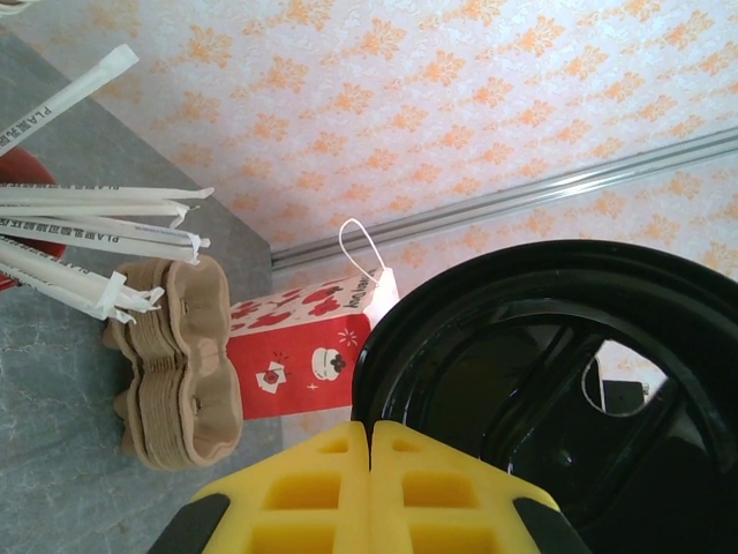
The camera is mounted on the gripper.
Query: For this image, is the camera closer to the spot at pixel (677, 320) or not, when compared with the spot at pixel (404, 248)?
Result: Yep
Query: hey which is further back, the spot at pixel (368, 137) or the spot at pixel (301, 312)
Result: The spot at pixel (368, 137)
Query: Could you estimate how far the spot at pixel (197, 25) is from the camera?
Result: 19.0 inches
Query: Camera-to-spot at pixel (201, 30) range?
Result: 19.3 inches
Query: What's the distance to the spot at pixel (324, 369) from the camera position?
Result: 20.7 inches
